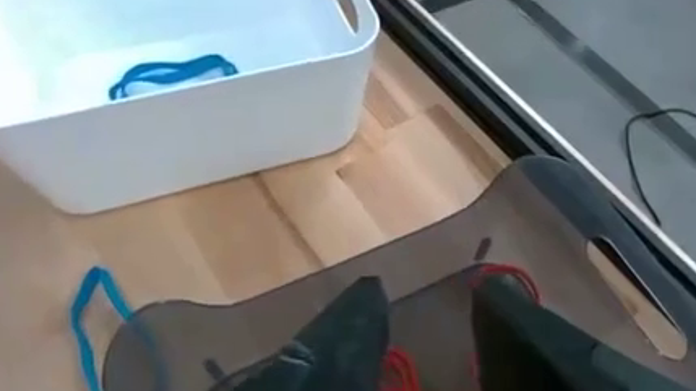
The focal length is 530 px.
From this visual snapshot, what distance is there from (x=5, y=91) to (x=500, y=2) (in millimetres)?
1766

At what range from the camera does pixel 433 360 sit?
0.817 ft

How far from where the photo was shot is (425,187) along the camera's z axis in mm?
311

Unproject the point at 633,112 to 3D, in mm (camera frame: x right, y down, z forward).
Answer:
(854, -248, 1520)

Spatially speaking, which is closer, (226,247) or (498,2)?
(226,247)

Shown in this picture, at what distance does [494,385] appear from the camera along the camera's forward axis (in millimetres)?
88

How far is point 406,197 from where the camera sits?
0.31m

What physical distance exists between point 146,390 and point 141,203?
0.476ft

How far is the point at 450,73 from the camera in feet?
1.12

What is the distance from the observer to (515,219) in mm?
293

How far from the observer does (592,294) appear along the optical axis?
0.27 meters

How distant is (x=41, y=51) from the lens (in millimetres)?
335

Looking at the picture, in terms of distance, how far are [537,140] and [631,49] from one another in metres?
1.65

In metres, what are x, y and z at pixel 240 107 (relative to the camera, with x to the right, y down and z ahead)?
(-0.051, -0.042, 0.262)

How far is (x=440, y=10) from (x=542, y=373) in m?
1.83

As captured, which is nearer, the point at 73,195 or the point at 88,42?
the point at 73,195

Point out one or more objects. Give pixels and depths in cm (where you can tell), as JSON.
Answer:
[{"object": "blue band", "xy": [171, 77]}, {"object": "white basket", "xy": [195, 109], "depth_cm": 25.3}]

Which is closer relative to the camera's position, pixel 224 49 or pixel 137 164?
pixel 137 164
